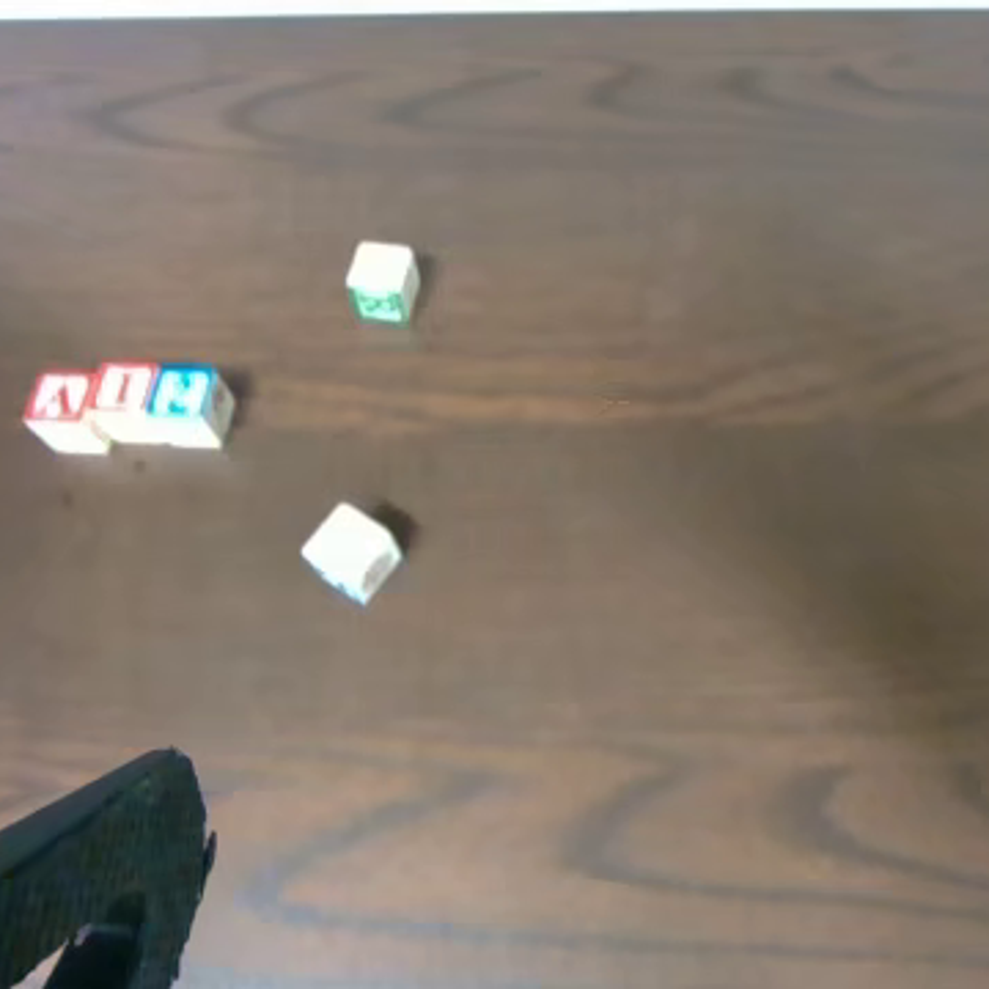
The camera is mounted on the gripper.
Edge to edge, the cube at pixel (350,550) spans 4 cm.
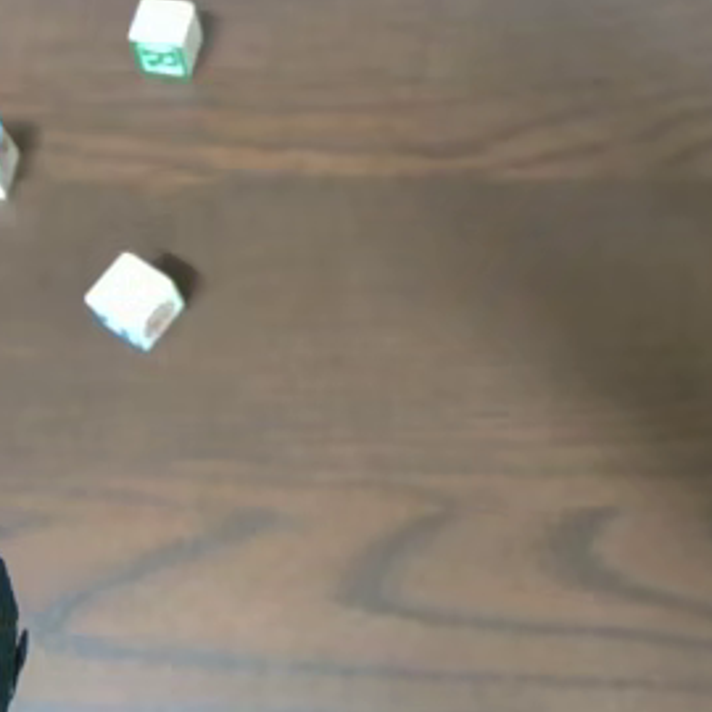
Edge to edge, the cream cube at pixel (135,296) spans 4 cm.
